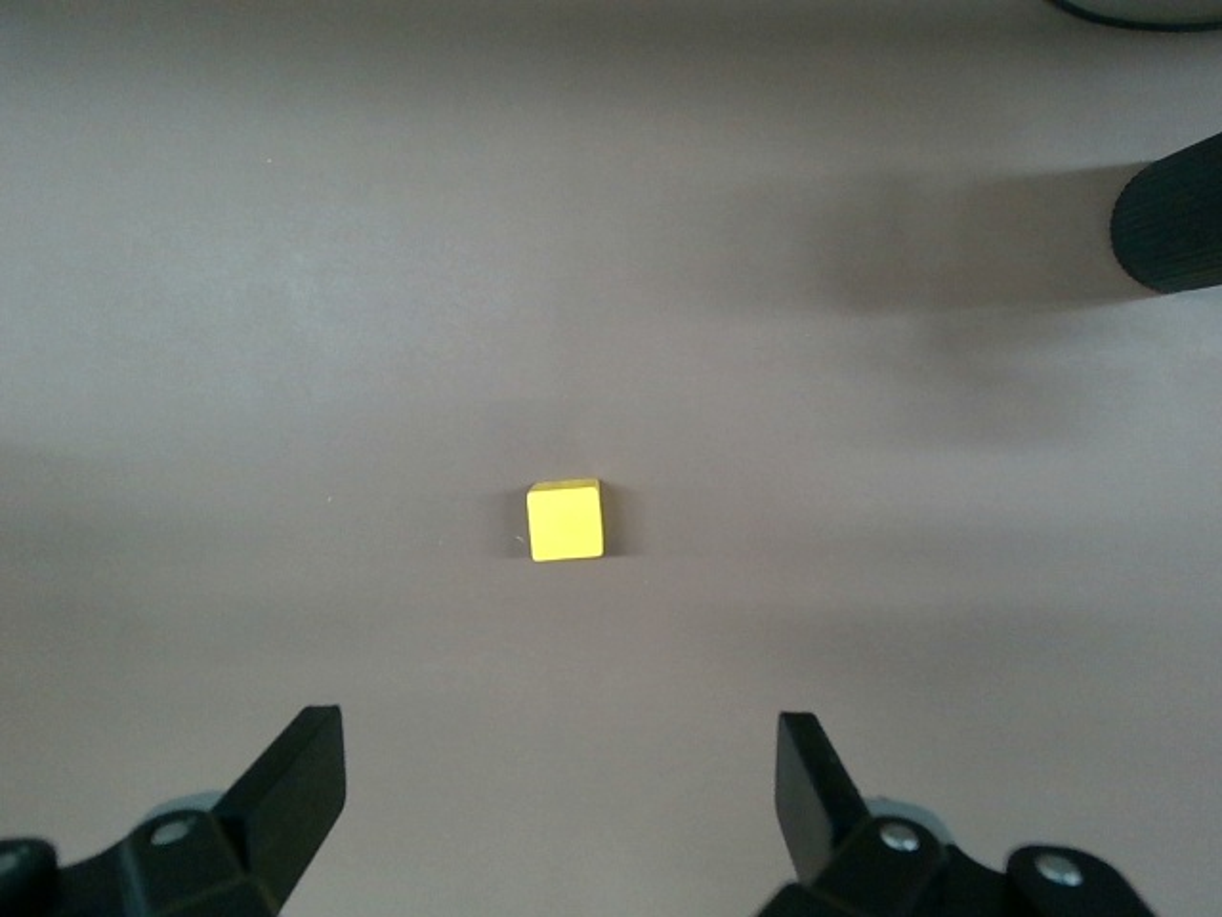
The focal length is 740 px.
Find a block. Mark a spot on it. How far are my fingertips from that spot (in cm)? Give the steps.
Where the fingertips would meet: at (567, 730), depth ~ 16.4 cm
Block: at (562, 507), depth ~ 51.2 cm
Ahead = object depth - fingertip depth = 51.2 - 16.4 = 34.8 cm
Right of the fingertips ~ -2.6 cm
Down from the fingertips ~ -2.8 cm
Total distance = sqrt(ahead**2 + right**2 + down**2) = sqrt(34.8**2 + (-2.6)**2 + (-2.8)**2) = 35.0 cm
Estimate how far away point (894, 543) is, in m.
0.562
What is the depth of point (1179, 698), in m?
0.567
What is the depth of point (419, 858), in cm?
60.2
